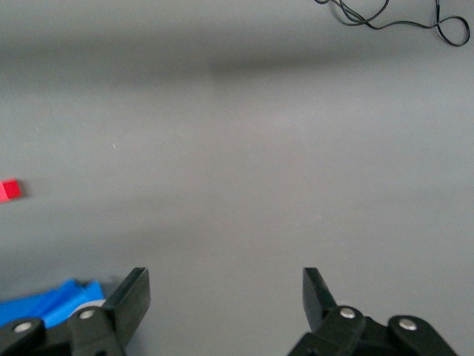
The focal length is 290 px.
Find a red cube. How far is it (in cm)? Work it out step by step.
Location: (10, 190)
Endpoints: (7, 180), (11, 199)
Size in the image = √((11 - 7)² + (199 - 180)²) = 19 px
Real size ≈ 3.9 cm
Distance = focal length × real size / size in the image = 290 × 3.9 / 19 = 59.5 cm
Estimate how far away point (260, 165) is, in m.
0.602
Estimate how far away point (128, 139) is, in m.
0.575
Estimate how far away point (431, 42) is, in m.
0.579
